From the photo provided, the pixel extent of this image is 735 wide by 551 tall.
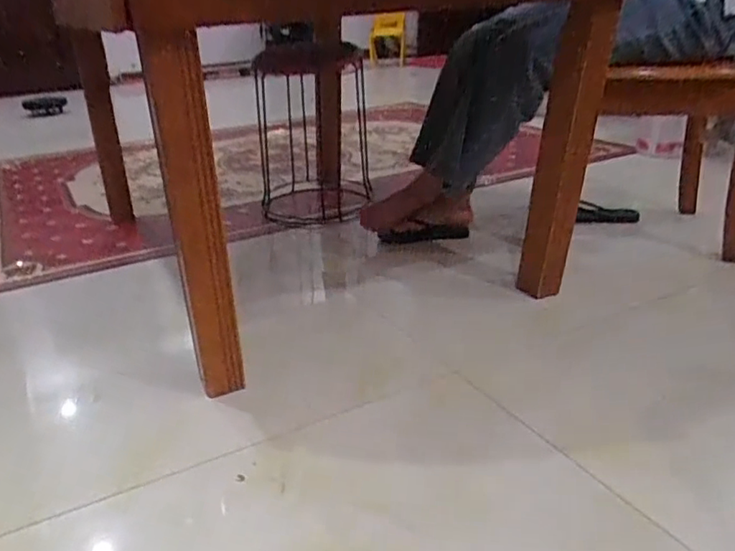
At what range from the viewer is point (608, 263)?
1.299 m

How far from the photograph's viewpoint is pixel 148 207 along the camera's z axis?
167.5cm

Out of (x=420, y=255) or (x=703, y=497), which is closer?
(x=703, y=497)

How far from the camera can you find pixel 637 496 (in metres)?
0.792

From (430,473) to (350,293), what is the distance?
515 mm

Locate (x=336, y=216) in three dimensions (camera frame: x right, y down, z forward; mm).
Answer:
(-87, -159, 1569)

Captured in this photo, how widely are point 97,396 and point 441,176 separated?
0.898 metres

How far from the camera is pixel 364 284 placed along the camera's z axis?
1.266 meters

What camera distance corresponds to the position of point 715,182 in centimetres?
149.0

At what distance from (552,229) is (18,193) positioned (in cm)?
154.4

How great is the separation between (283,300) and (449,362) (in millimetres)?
388

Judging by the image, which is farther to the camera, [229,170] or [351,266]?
[229,170]

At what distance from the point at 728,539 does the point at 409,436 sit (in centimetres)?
41.6

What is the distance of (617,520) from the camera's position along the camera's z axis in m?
0.736

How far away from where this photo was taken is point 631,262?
1317 millimetres

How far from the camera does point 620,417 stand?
0.898 metres

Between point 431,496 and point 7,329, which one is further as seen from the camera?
point 7,329

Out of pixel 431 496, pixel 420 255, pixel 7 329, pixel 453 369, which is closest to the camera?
pixel 431 496

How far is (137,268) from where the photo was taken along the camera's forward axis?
1359mm

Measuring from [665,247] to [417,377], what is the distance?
756 millimetres

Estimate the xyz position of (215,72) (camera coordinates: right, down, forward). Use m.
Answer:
(-0.720, -0.952, 2.698)

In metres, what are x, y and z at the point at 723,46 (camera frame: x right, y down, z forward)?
(0.705, -0.455, 1.275)

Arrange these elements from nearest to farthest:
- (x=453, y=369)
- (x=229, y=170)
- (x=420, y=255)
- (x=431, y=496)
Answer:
(x=431, y=496) < (x=453, y=369) < (x=420, y=255) < (x=229, y=170)
